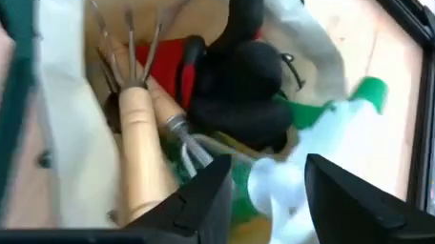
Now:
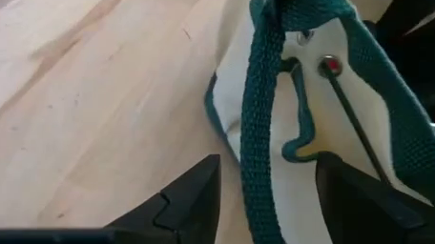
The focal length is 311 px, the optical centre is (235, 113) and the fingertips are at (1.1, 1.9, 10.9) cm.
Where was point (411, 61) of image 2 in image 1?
[223, 81]
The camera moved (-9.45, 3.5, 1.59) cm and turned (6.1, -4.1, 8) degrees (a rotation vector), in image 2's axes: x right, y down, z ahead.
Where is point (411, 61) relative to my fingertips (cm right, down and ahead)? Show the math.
Same point in image 1: (223, 81)
Lens distortion: small
With the camera's turn undone = (223, 81) rotated by (-6.1, 4.1, -8) degrees = (243, 115)
Shift in x = 243 - 411 = -168 px
Pixels from centre = 243 - 235 = 8 px
Depth = (focal length × move right - pixels from centre × move ahead) / shift = (311 × (-9.45) - 8 × 1.59) / (-168) = (-2938.95 - 12.72) / (-168) = -2951.67 / (-168) = 17.6 cm
Right of the camera ≈ 10.1 cm
Down from the camera ≈ -3.0 cm
Offset = (right, down, depth) - fingertips = (10.1, -3.0, 17.6) - (1.1, 1.9, 10.9) = (9.0, -4.9, 6.7) cm
Between the fingers? no
